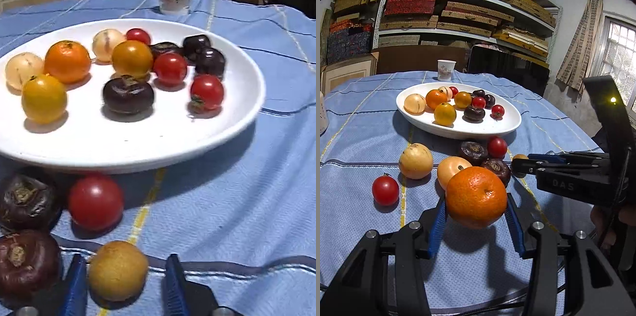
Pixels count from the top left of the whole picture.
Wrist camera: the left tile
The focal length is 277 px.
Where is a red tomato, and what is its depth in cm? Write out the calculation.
Pixel: (95, 202)
Edge pixels: (85, 176), (108, 231)
Span in the image = √((108 - 85)² + (231 - 176)²) = 60 px
True span ≈ 3.3 cm
Depth = focal length × true span / span in the image = 277 × 3.3 / 60 = 15.2 cm
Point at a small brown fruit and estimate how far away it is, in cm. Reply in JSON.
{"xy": [118, 271], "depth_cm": 11.8}
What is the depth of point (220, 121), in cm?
19.8
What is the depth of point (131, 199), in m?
0.17
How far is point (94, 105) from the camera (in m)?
0.23
